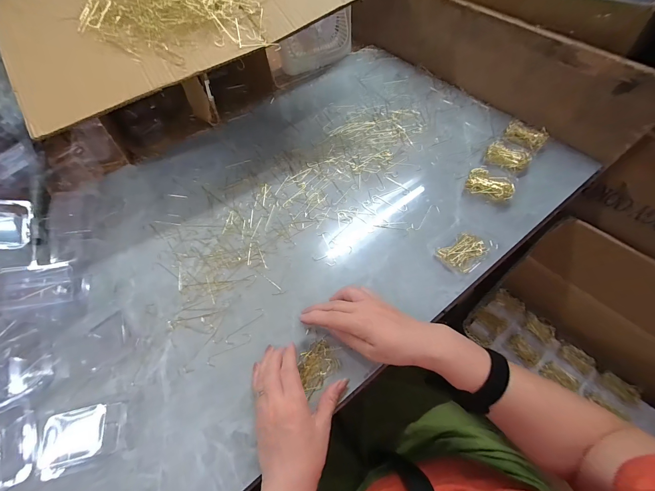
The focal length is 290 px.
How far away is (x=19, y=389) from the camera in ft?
1.240

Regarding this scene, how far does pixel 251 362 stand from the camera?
37.6cm

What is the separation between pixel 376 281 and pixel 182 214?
1.176ft

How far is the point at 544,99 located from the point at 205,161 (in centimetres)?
69.0

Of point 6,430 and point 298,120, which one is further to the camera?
point 298,120

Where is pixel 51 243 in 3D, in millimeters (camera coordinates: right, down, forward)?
(-464, -4, 482)

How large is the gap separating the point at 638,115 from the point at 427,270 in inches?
16.25

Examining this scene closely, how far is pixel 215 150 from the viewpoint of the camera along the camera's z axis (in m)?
0.604

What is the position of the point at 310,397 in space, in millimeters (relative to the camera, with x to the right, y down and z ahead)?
(-20, 184, 348)

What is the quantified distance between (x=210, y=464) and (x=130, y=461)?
95 mm

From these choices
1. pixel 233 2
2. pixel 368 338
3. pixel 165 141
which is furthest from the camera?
pixel 165 141

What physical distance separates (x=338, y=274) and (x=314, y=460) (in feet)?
0.745

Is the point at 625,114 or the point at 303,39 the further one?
the point at 303,39

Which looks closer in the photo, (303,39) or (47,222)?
(47,222)

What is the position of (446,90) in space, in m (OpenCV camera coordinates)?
(0.274, -0.357, 0.659)

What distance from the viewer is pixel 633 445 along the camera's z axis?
0.255 meters

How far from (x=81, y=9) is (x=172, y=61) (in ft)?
0.625

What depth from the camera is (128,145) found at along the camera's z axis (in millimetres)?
600

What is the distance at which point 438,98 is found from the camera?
2.102 feet

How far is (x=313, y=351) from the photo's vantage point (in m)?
0.372

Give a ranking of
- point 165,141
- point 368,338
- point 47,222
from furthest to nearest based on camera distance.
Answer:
point 165,141 → point 47,222 → point 368,338

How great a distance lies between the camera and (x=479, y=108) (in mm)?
622

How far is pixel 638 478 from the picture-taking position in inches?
8.58
